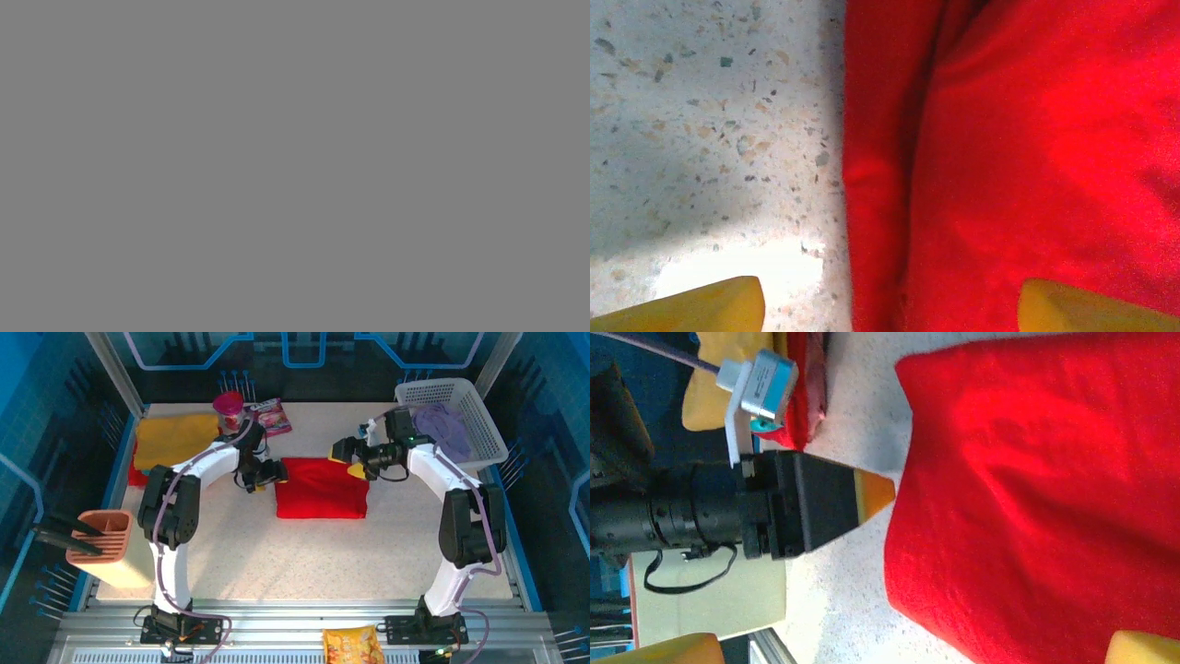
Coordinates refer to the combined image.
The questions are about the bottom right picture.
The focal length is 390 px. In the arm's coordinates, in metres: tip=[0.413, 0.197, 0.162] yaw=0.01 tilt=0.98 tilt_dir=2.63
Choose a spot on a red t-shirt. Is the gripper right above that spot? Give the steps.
Red t-shirt: at (1064, 485)
Spot straight below the gripper: (1144, 577)
Error right in the image ≈ -0.037 m
Error up in the image ≈ 0.042 m
Image right, in the arm's axes = (cos(yaw), sin(yaw)) = (cos(0.01), sin(0.01)) = (1.000, 0.010)
Image up, in the arm's axes = (-sin(yaw), cos(yaw)) = (-0.010, 1.000)
Move = error right × image right + error up × image up = -0.037 × (1.000, 0.010) + 0.042 × (-0.010, 1.000) = (-0.037, 0.042) m
Goal = tip + move = (0.413, 0.197) + (-0.037, 0.042) = (0.376, 0.239) m
Length of the move = √((-0.037)² + 0.042²) = 0.056 m
Lined up (within 0.02 m)? 0.056 ≥ 0.02, so no
